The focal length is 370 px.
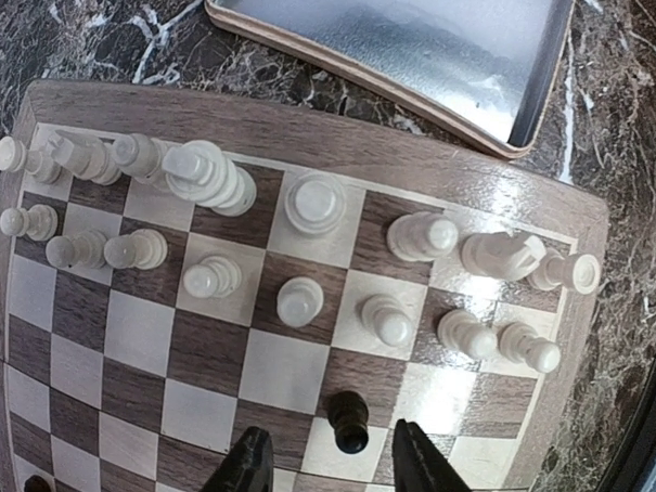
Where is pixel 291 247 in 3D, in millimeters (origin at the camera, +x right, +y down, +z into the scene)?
(-13, 1, 134)

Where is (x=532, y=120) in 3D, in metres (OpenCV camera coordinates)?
(0.099, -0.060, 0.155)

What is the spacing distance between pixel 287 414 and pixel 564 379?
0.122 metres

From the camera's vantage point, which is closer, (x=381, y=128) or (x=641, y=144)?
(x=381, y=128)

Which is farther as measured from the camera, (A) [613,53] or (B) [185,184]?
(A) [613,53]

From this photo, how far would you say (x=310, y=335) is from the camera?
135 mm

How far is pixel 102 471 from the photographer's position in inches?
5.27

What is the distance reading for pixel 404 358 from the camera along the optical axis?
136 mm

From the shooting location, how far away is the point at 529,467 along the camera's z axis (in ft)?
0.450

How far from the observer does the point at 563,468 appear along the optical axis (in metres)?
0.164

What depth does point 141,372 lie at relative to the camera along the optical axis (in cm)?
13.4

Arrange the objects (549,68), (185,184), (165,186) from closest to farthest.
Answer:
(185,184) → (165,186) → (549,68)

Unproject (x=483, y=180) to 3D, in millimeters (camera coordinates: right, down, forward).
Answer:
(60, -25, 135)

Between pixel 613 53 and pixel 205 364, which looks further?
pixel 613 53

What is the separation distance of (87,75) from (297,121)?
5.04 inches

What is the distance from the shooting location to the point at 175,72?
15.7 cm

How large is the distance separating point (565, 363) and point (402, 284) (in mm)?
87

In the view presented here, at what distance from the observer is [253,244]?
134mm

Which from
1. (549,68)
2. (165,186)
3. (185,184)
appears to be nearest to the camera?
(185,184)

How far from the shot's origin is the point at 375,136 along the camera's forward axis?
5.29 inches

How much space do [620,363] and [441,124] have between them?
0.172 meters

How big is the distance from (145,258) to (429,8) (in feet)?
0.570

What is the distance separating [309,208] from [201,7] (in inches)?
5.78
